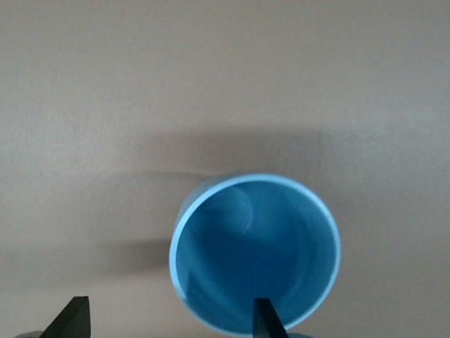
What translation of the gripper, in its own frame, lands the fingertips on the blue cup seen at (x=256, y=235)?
5.8 centimeters to the right, 3.0 centimeters up and 7.1 centimeters forward

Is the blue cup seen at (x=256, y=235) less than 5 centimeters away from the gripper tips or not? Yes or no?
no

